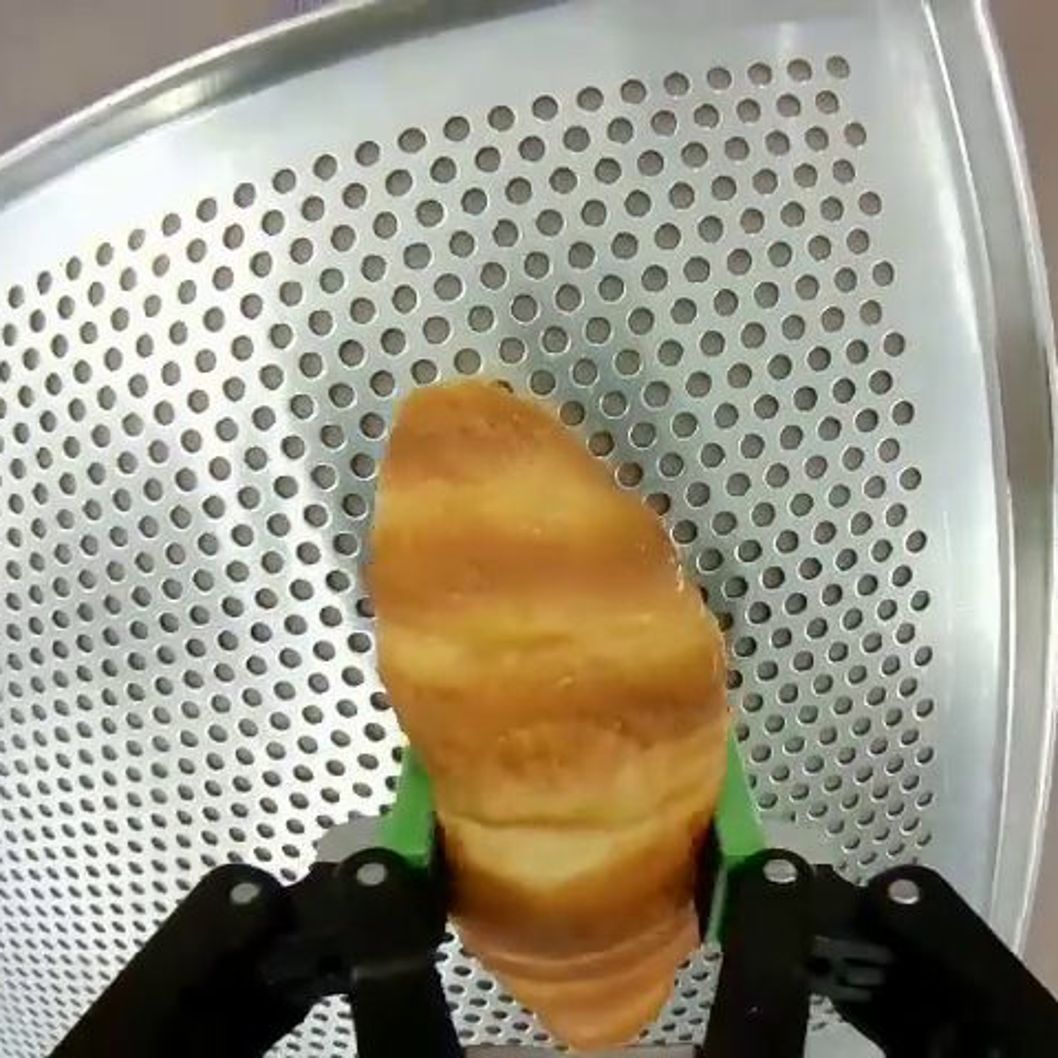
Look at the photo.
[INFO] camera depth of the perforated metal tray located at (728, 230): 138 mm.
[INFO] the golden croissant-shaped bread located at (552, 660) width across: 48 mm.
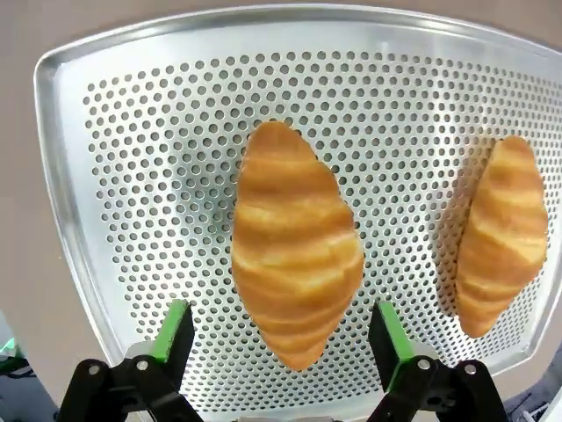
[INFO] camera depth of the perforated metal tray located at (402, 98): 165 mm.
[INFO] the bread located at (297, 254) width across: 63 mm.
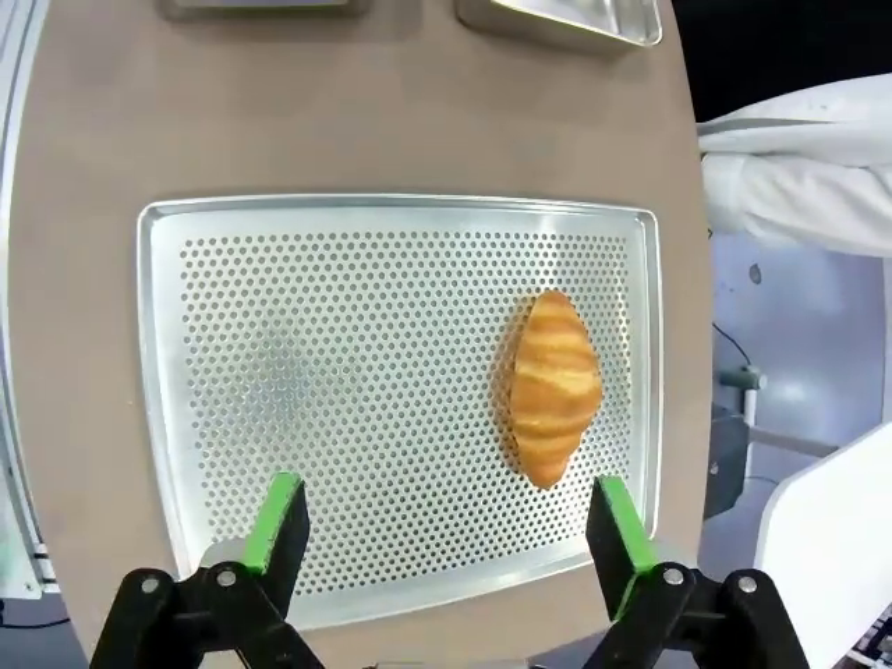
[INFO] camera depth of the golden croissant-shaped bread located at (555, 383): 341 mm.
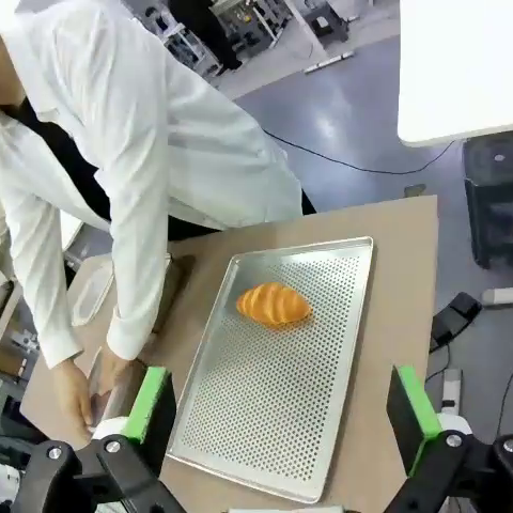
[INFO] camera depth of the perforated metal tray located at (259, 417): 547 mm.
